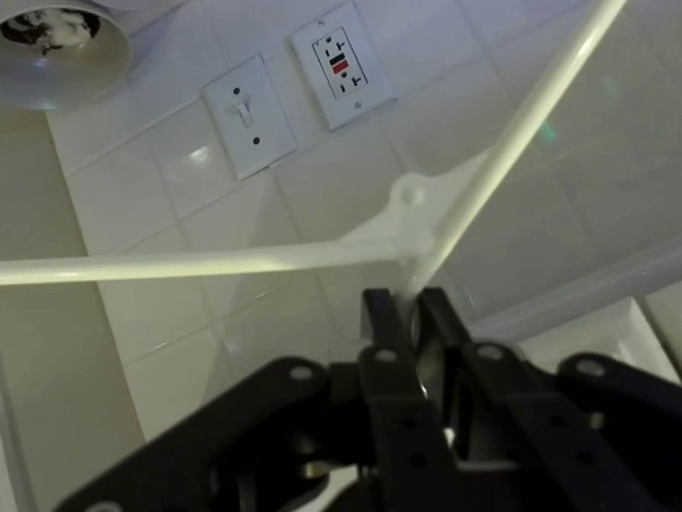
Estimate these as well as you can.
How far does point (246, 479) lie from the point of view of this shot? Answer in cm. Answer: 10 cm
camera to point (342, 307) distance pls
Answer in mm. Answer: 560 mm
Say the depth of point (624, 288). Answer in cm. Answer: 41 cm
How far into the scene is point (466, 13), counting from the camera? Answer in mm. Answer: 565 mm
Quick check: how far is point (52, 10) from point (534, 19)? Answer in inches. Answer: 18 in
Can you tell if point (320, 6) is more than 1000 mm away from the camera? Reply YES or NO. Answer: NO
